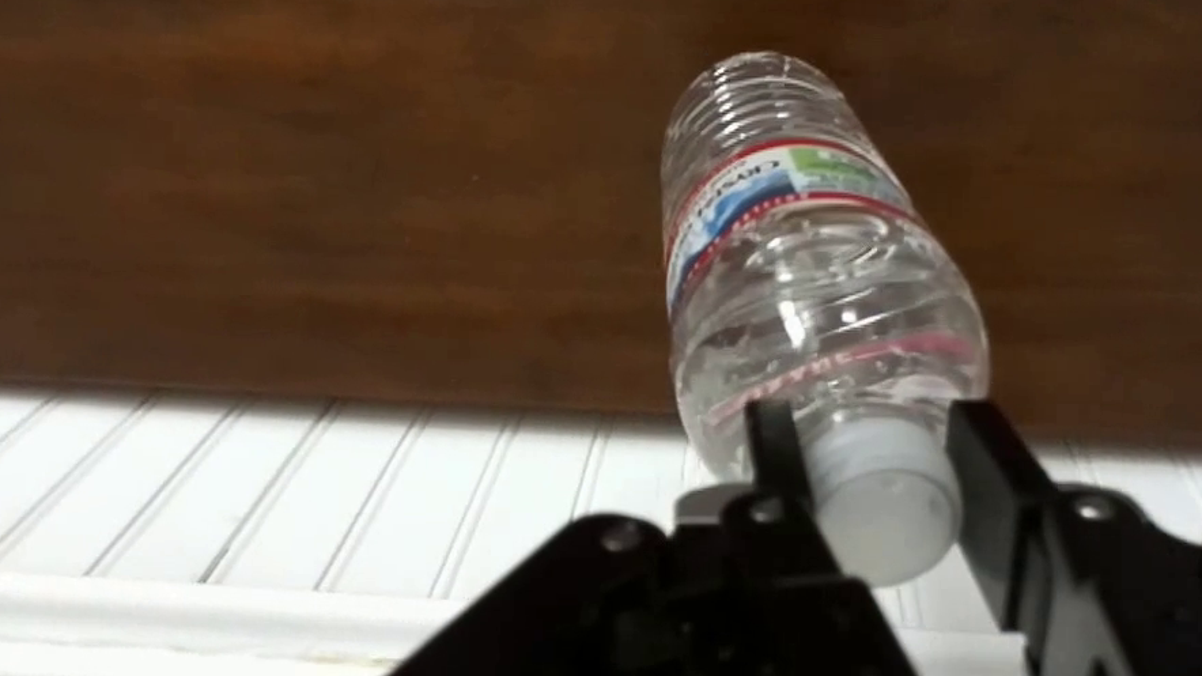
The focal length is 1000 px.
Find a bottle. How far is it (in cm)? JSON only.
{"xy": [823, 306], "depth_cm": 18.8}
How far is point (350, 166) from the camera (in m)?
0.395
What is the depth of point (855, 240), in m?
0.198
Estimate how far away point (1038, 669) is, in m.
0.130
